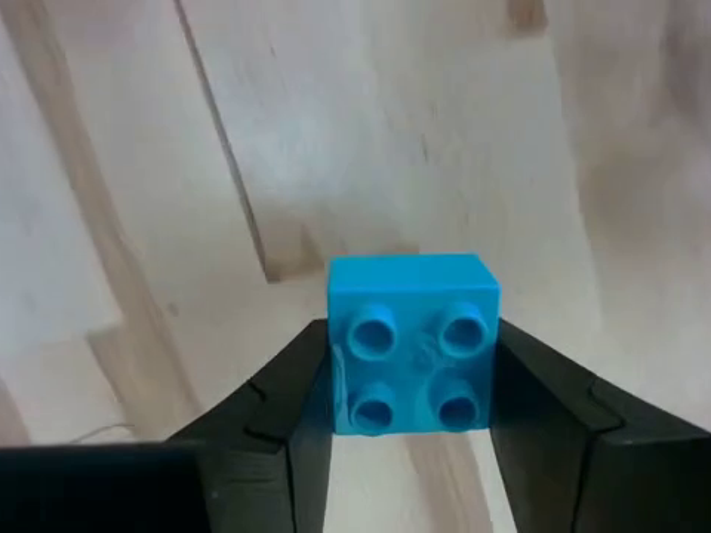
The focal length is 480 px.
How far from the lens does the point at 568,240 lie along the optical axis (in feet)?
0.42

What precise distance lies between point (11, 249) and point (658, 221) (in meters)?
0.18

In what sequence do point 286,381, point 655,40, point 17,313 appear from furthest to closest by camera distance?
point 17,313 → point 655,40 → point 286,381

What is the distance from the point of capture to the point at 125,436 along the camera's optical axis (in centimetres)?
15.0

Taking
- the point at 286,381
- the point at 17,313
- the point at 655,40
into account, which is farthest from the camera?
the point at 17,313

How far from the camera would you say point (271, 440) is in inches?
2.34

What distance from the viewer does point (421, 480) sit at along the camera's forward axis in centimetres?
14.8

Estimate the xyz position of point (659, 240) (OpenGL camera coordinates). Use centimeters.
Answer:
(8.2, 0.7, -12.8)

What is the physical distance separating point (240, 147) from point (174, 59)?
0.03 meters

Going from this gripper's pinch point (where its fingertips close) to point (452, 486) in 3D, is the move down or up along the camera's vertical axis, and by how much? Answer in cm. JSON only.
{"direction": "down", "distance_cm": 5.0}

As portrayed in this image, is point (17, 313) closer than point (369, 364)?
No

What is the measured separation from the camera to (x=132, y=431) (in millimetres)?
149

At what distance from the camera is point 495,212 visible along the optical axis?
0.13m

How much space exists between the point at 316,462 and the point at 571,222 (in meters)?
0.09

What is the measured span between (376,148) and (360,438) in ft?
0.28

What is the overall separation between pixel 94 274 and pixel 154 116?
48 millimetres

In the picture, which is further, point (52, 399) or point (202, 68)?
point (52, 399)

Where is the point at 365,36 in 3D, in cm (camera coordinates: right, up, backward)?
(0.2, 5.7, -12.0)

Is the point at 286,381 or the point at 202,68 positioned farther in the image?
the point at 202,68

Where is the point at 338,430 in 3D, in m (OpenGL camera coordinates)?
(-0.003, -0.032, -0.094)

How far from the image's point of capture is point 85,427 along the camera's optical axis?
15.0cm

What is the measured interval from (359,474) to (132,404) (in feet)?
0.24

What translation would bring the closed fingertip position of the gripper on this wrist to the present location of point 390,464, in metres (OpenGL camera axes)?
(-0.003, -0.043, -0.039)

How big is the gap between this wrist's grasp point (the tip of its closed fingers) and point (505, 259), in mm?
40

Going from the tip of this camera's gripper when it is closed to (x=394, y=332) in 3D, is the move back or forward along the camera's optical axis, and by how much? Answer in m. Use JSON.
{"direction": "back", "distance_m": 0.022}

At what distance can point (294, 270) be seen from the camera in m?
0.14

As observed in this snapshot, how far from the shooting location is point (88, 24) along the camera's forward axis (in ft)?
0.40
